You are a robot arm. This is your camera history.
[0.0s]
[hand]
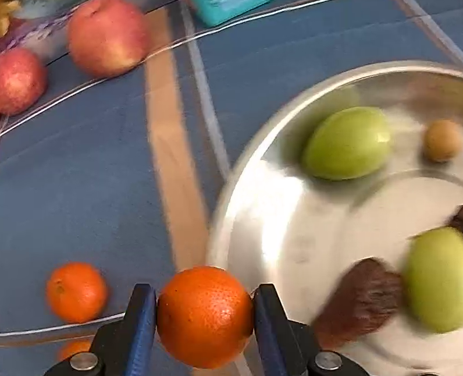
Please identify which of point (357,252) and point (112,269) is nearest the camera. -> Point (357,252) is closer.
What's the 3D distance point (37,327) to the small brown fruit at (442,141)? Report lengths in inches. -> Approximately 11.4 inches.
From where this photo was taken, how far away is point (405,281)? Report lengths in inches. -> Estimated at 5.9 inches.
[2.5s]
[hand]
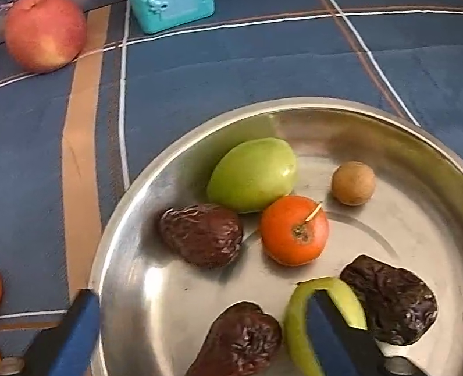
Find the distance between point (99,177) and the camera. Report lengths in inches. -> It's about 8.6 inches away.
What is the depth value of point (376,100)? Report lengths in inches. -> Approximately 9.3 inches.
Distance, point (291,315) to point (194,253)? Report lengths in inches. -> Roughly 2.2 inches in a straight line.
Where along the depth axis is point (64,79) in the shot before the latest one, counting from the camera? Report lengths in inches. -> 13.2 inches from the camera.
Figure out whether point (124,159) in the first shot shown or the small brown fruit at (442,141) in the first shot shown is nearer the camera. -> The small brown fruit at (442,141) in the first shot shown.
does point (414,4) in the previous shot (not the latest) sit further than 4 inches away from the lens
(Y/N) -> Y
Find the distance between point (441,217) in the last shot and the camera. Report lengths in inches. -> Depth: 7.3 inches.
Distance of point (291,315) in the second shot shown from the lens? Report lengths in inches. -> 5.9 inches from the camera.
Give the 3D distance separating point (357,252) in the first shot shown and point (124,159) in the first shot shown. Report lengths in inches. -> Best guess: 6.7 inches.
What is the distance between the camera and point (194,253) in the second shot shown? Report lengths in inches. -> Somewhere near 6.9 inches.
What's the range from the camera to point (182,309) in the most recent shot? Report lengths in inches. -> 7.1 inches, roughly.
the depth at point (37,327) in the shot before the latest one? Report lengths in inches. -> Somewhere near 8.4 inches.
